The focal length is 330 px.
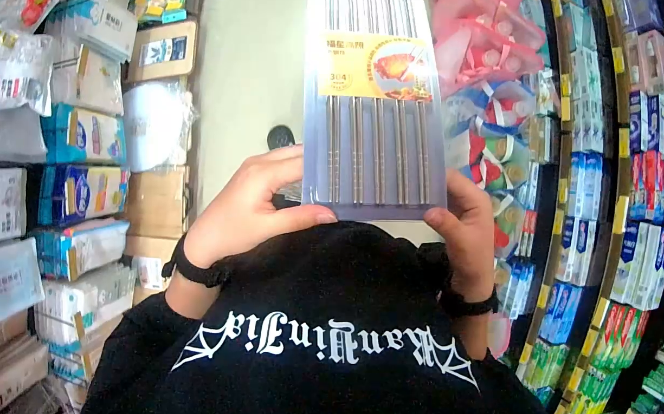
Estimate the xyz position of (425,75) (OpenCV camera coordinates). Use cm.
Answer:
(8.2, -11.4, 26.4)

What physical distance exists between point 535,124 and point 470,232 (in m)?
1.216

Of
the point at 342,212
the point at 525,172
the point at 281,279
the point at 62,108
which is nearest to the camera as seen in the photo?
the point at 342,212

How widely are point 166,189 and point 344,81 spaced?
109.2cm

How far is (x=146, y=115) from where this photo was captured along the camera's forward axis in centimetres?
110.5

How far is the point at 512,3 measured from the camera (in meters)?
1.061

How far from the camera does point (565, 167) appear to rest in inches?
38.98

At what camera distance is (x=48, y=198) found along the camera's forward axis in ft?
2.146

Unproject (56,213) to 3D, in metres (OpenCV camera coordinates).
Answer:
(-0.739, 0.014, 0.665)

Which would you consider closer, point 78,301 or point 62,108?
point 62,108

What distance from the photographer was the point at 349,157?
10.01 inches

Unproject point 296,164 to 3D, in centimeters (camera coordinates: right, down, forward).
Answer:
(-2.7, -3.2, 24.9)

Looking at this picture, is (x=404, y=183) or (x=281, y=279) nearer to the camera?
(x=404, y=183)

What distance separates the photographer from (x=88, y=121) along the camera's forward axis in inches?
30.15

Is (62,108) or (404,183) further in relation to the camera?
(62,108)

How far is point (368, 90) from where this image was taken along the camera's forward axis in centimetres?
25.7

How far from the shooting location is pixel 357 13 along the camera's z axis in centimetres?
27.0

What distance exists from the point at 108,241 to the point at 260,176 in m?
0.903

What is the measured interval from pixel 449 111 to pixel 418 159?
1.184 m

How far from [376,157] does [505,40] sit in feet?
3.926

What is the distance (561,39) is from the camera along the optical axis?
3.155 ft

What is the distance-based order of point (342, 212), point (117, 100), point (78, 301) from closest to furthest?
point (342, 212), point (78, 301), point (117, 100)

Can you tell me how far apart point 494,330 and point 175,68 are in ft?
5.561
